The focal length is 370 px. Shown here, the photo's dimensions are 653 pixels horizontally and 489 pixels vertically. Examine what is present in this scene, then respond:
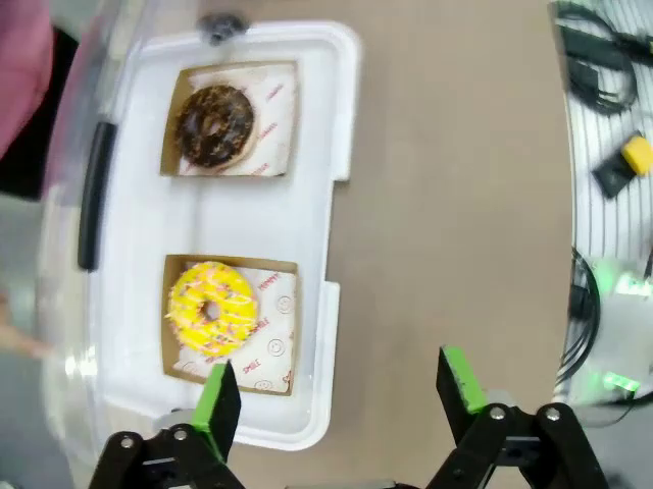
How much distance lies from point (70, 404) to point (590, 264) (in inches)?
25.56

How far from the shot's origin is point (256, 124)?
0.372 m

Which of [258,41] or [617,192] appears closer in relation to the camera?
[258,41]

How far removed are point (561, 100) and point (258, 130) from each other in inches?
13.94

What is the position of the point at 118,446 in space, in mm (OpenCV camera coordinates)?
(-60, 57, 85)

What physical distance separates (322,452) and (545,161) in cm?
40.5

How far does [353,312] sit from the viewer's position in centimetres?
36.7

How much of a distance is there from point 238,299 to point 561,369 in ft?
1.484

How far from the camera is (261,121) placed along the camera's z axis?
1.238 ft

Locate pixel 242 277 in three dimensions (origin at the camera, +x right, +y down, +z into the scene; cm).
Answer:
(-8.3, 2.7, 35.9)

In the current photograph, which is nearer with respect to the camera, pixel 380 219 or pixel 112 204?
pixel 380 219

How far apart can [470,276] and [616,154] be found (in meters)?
0.391

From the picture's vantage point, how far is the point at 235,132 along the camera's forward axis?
354 millimetres

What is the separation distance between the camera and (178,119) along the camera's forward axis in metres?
0.363

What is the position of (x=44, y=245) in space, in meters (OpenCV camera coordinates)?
(-0.198, -0.003, 0.206)

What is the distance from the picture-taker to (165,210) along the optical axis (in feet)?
1.282

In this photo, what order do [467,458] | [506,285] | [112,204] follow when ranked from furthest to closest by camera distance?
[112,204]
[506,285]
[467,458]

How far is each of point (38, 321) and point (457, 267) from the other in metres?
0.376

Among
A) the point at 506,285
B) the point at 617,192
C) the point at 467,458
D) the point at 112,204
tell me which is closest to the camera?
the point at 467,458

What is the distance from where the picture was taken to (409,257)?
1.190ft

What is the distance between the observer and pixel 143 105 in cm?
40.0

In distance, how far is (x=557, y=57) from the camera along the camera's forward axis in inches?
13.78

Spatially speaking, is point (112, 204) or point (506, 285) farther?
point (112, 204)
